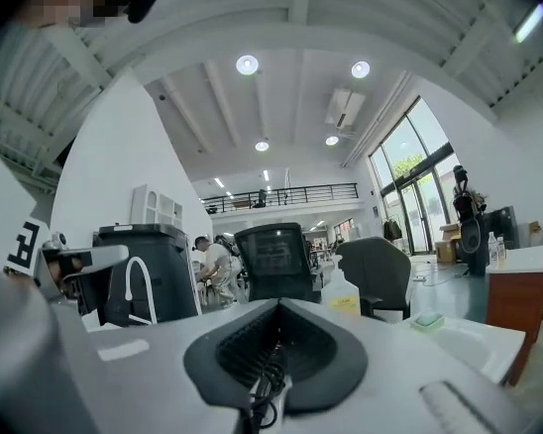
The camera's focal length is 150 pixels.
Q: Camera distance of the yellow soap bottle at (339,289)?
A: 34 centimetres.
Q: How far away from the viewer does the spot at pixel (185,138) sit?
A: 548 centimetres.
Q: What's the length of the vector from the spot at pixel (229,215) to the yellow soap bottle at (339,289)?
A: 623 centimetres.
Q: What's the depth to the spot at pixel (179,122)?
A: 472 centimetres.
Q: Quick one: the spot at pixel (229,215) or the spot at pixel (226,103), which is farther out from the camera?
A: The spot at pixel (229,215).
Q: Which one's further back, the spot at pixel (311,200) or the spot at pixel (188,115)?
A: The spot at pixel (311,200).
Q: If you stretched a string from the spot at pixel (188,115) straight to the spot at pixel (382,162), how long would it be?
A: 743 centimetres.
